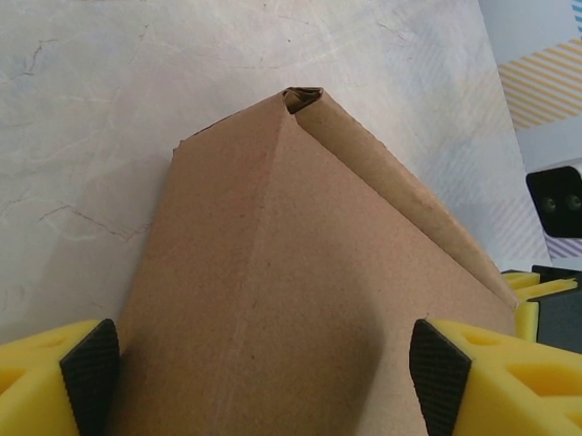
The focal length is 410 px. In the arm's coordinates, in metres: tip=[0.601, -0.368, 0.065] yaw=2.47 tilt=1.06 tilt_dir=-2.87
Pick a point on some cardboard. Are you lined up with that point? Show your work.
Cardboard: pixel (291, 270)
Going straight down, the gripper lands at: (263, 341)
Offset right in the picture ≈ -0.006 m, after correcting for the viewing angle (in raw pixels, the point is right of the landing spot)
Offset up in the picture ≈ 0.014 m
Picture right, in the arm's axes = (cos(yaw), sin(yaw)) = (cos(2.47), sin(2.47)) = (-0.783, 0.622)
Picture up, in the arm's axes = (-sin(yaw), cos(yaw)) = (-0.622, -0.783)
Move = offset right · picture right + offset up · picture up = -0.006 · (-0.783, 0.622) + 0.014 · (-0.622, -0.783) = (-0.004, -0.015) m
Target = tip + move = (0.601, -0.368) + (-0.004, -0.015) = (0.597, -0.383) m
Distance to move = √((-0.004)² + (-0.015)²) = 0.016 m
Lined up (within 0.02 m)? 0.016 < 0.02, so yes
